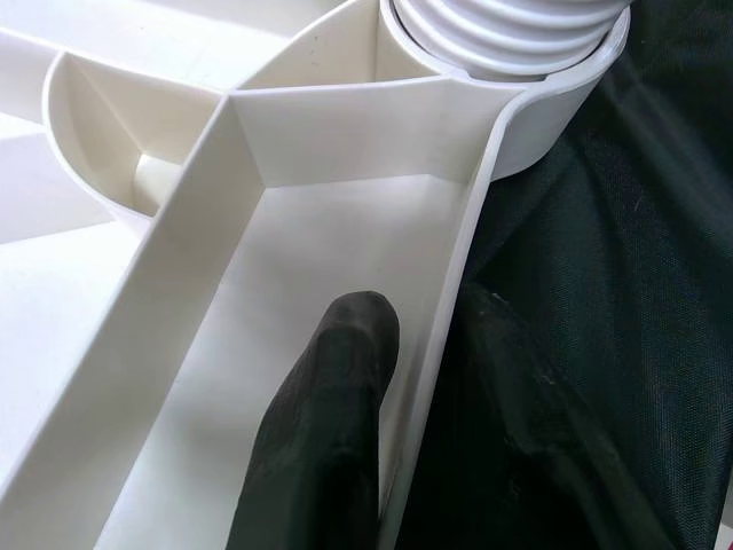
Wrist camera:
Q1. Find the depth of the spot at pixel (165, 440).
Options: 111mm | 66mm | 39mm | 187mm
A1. 111mm

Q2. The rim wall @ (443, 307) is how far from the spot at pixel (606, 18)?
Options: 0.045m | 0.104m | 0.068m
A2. 0.068m

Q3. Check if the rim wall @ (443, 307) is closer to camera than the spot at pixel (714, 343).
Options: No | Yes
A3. Yes

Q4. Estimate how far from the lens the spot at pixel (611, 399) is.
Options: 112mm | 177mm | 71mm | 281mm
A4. 112mm

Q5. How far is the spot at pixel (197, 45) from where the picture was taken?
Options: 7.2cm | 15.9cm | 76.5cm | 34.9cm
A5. 15.9cm

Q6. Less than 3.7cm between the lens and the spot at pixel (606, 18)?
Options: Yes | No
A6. No

